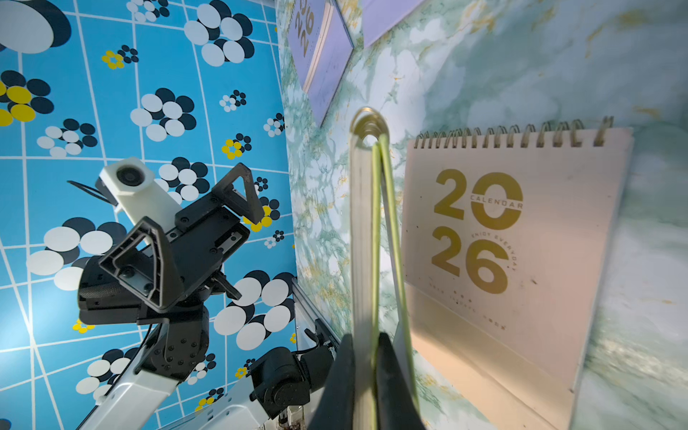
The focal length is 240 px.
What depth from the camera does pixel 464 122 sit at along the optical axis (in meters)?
0.191

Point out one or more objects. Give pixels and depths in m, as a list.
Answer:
- peach calendar [520, 241]: 0.152 m
- yellow calendar [363, 223]: 0.074 m
- lilac calendar [316, 40]: 0.377 m

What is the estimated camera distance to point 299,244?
62.1 centimetres

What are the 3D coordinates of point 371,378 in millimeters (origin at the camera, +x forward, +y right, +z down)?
(73, 4, 48)

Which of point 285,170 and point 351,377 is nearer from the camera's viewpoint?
point 351,377

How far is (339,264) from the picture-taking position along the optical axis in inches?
16.50

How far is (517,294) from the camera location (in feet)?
0.514

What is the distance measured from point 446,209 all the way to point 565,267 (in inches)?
3.22

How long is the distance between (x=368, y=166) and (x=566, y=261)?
0.444ft

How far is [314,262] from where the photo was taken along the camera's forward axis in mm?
531

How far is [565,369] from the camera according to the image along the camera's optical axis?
0.140 meters

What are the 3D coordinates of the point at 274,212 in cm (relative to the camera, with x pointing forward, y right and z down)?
(68.3, -23.6, 0.5)

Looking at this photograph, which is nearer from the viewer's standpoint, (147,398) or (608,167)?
(608,167)

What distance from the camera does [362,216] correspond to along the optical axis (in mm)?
74

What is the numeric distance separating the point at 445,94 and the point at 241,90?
0.582 meters

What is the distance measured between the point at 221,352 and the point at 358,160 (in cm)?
79.3

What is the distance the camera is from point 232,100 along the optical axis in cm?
60.1

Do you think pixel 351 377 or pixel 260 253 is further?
pixel 260 253
